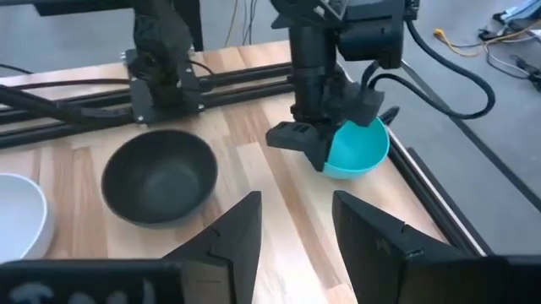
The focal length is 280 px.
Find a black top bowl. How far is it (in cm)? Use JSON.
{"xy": [161, 173], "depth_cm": 43.1}
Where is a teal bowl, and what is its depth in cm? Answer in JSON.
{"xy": [359, 147], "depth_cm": 50.2}
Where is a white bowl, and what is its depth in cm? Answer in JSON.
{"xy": [27, 216], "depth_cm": 38.8}
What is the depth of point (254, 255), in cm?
8.5
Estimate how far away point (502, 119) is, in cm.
199.0
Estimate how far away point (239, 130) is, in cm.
52.3
